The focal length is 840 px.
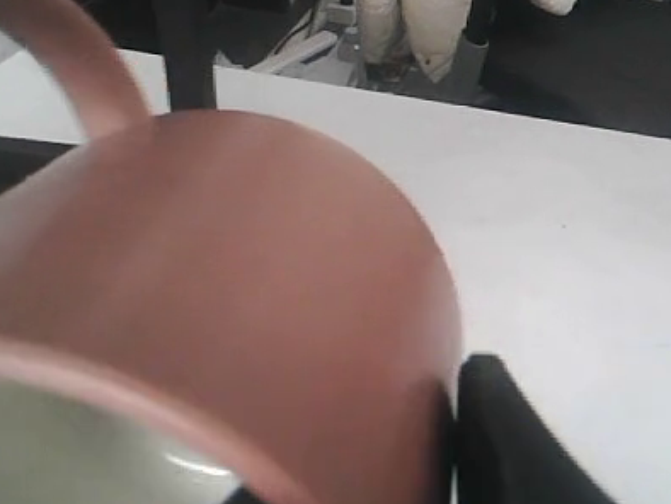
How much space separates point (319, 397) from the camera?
3.37 inches

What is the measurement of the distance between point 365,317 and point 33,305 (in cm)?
3.7

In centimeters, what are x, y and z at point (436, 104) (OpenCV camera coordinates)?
(7.8, -11.4, 63.8)

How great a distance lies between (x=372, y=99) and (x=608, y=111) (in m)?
0.670

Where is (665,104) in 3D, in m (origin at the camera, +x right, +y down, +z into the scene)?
(0.494, -0.220, 1.214)

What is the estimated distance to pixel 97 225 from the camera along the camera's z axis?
0.097m

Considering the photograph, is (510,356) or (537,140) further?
(537,140)

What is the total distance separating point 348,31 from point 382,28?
266mm

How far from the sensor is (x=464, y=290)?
0.474 m

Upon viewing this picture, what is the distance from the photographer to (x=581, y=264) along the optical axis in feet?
1.606

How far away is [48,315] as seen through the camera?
81mm

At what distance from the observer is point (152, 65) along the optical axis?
656mm

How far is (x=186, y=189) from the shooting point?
4.23 inches

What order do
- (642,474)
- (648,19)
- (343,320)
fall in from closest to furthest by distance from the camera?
1. (343,320)
2. (642,474)
3. (648,19)

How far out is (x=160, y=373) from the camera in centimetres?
7.8

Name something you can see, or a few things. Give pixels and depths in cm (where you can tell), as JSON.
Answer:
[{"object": "office chair", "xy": [627, 57], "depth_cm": 133.6}, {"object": "handle", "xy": [53, 33]}, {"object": "mug", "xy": [237, 263], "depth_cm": 9.6}]

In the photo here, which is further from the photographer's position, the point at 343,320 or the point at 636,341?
the point at 636,341

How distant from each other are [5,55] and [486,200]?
40.4 cm
